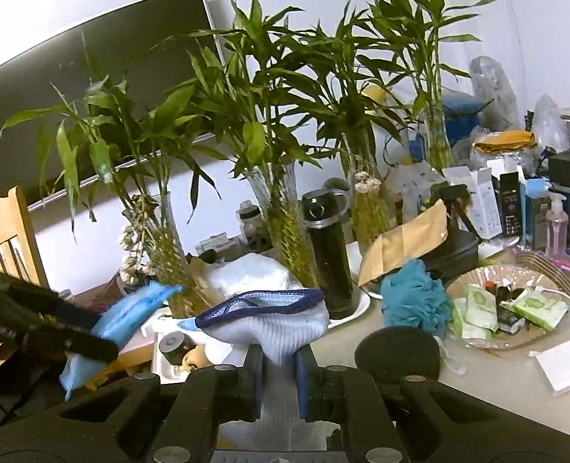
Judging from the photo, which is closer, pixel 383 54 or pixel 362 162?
pixel 362 162

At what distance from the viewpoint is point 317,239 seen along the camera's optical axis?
62.5 centimetres

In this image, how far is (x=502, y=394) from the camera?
38.8 cm

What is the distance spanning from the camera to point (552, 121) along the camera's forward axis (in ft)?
2.616

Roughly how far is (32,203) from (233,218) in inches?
28.63

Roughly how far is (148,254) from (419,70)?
76.9 centimetres

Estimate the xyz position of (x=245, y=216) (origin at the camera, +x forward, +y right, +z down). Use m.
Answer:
(1.117, -0.121, -0.046)

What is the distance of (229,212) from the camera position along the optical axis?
127.9 centimetres

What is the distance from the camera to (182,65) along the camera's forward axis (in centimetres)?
105.1

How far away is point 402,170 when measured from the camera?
3.810ft

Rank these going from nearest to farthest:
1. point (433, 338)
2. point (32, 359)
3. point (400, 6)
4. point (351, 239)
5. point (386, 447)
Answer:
point (386, 447) < point (433, 338) < point (32, 359) < point (400, 6) < point (351, 239)

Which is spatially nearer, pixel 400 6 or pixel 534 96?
pixel 400 6

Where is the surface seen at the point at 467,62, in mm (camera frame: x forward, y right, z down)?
(1363, 817, -784)

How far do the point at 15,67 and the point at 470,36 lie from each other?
1.358 m

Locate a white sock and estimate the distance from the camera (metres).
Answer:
(270, 317), 0.118 metres

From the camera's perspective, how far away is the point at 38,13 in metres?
0.891

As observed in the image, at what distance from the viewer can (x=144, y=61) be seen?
1.016 m

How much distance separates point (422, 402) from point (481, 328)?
51.4 cm
